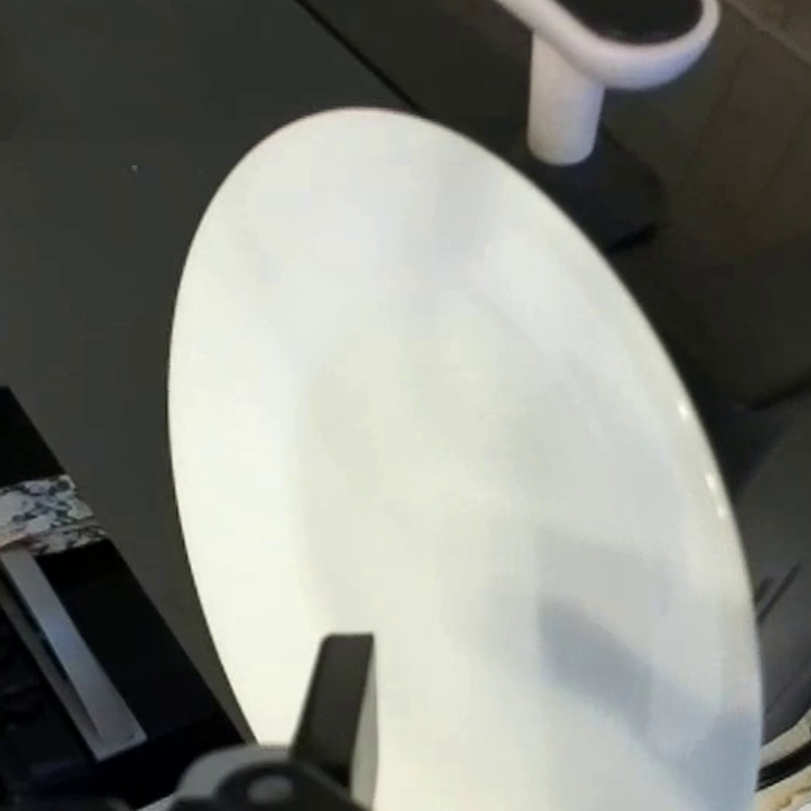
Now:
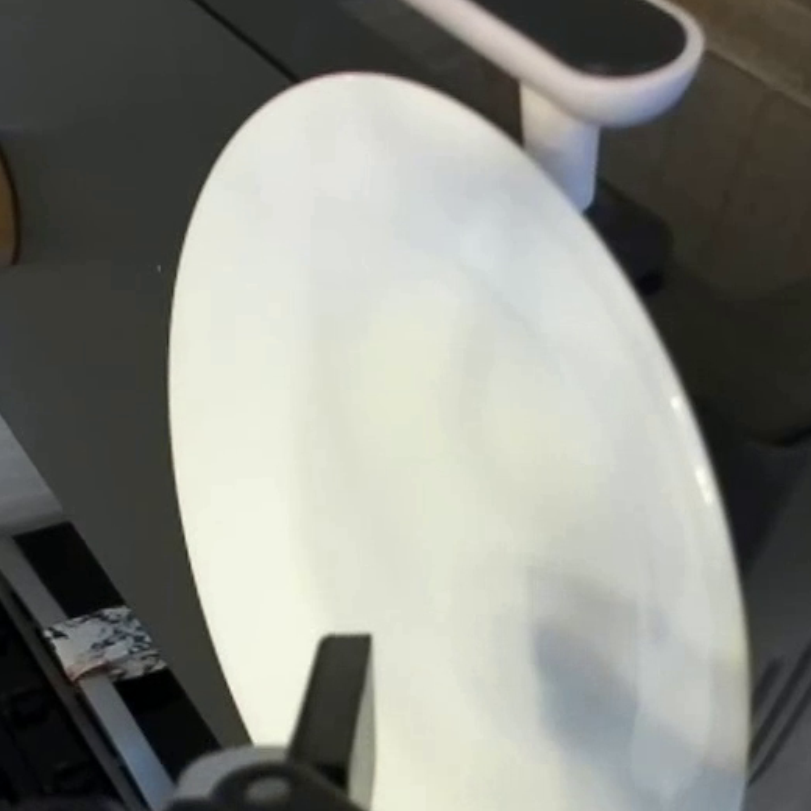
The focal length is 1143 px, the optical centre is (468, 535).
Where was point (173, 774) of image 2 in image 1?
[96, 651]
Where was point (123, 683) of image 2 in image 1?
[45, 558]
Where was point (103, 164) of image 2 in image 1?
[76, 52]
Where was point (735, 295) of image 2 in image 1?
[724, 253]
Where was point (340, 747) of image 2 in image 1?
on the gripper
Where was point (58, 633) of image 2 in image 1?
out of view
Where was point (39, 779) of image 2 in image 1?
out of view
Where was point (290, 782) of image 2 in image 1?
on the gripper
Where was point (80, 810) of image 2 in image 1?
on the gripper
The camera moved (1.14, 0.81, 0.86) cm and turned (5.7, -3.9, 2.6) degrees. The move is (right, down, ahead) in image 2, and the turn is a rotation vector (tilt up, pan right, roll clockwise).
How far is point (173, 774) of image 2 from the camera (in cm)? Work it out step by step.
Match in image 1: (96, 651)
Lens distortion: small
Corrected for the turn = (96, 651) rotated by (-5.7, 3.9, -2.6) degrees = (183, 779)
Parallax in x = 183 - 173 = 10 px
Pixels from centre = 183 - 468 = -285 px
Depth = (focal length * move right - pixels from centre * move ahead) / parallax = (1143 * 1.14 - (-285) * 0.86) / 10 = (1303.02 - (-245.1)) / 10 = 1548.12 / 10 = 154.8 cm
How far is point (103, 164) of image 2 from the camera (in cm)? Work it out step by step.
Match in image 1: (76, 52)
Lens distortion: small
Corrected for the turn = (76, 52) rotated by (-5.7, 3.9, -2.6) degrees = (155, 205)
Parallax in x = 155 - 103 = 52 px
Pixels from centre = 155 - 468 = -313 px
Depth = (focal length * move right - pixels from centre * move ahead) / parallax = (1143 * 1.14 - (-313) * 0.86) / 52 = (1303.02 - (-269.18)) / 52 = 1572.2 / 52 = 30.2 cm
